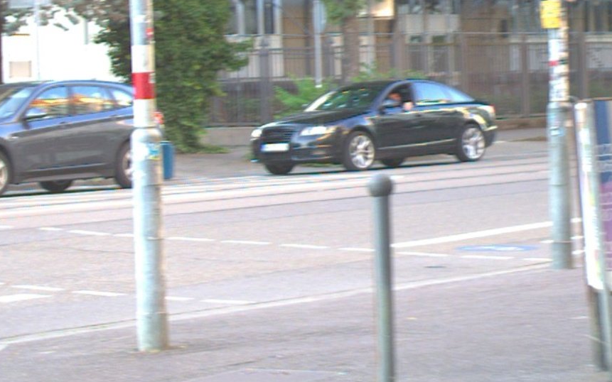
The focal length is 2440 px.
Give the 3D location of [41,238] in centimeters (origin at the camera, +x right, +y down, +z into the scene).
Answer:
(-254, 46, 2338)

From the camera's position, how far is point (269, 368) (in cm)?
1262

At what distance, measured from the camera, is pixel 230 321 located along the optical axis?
1532cm

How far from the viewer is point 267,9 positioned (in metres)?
57.3

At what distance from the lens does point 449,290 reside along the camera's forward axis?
1745cm

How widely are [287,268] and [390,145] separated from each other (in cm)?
1815

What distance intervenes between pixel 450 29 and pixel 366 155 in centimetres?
2688

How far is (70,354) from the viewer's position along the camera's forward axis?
13.8 m

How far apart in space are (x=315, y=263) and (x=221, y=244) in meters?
2.13

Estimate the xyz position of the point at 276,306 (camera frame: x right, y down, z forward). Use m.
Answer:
(-0.21, 0.79, 16.81)

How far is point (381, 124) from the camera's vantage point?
38.2 m

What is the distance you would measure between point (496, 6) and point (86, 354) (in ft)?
172

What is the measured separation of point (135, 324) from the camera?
15717 mm

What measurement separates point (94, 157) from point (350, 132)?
559cm

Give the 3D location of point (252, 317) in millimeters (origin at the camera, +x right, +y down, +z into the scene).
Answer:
(-347, 809, 15801)

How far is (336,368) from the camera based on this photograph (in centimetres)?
1238

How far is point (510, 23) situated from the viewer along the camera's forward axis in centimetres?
6555
